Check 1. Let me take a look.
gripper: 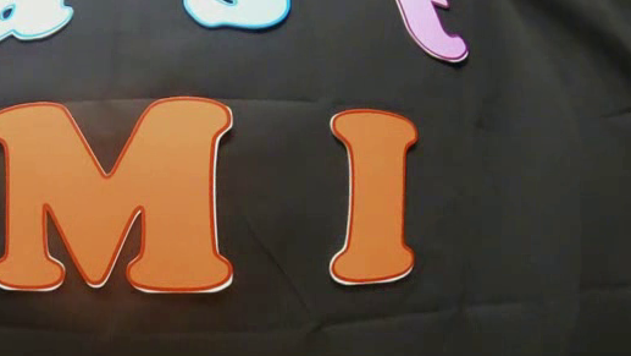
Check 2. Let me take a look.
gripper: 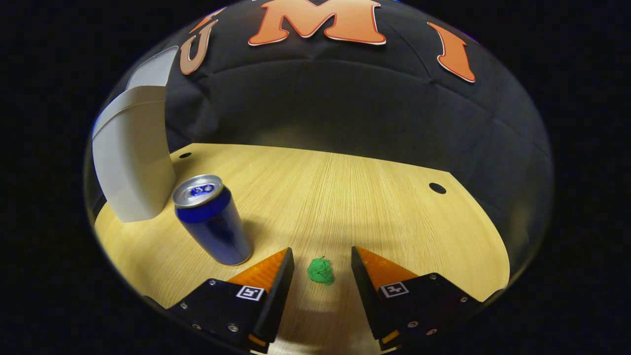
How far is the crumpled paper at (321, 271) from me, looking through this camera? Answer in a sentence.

I'd estimate 14.0 centimeters.

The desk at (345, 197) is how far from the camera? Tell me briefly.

Somewhere near 28.3 centimeters.

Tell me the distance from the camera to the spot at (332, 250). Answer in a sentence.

Its depth is about 18.1 centimeters.

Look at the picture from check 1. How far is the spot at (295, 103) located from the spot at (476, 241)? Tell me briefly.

Somewhere around 41.9 centimeters.

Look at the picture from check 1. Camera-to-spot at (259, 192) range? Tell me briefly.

Close to 54.6 centimeters.

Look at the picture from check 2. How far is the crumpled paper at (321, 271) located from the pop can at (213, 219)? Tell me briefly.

Just about 12.0 centimeters.

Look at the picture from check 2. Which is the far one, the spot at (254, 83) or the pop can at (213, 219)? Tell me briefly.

Farther: the spot at (254, 83)

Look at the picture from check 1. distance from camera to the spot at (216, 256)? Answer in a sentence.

It's 51.0 centimeters away.

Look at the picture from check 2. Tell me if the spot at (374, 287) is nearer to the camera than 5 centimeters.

Nope

